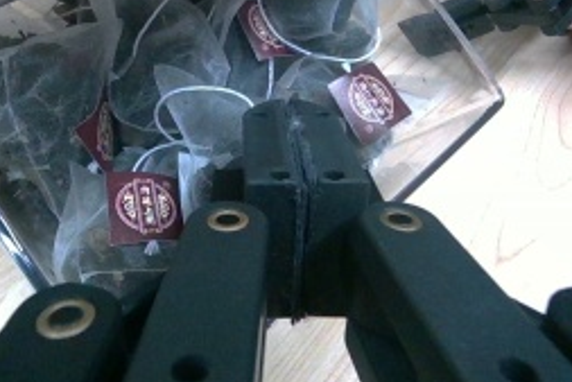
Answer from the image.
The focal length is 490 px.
the small maroon tag at (x=139, y=202) grasp width (centimeters): 1.3
the small maroon tag at (x=139, y=202) range from camera (centimeters): 9.7
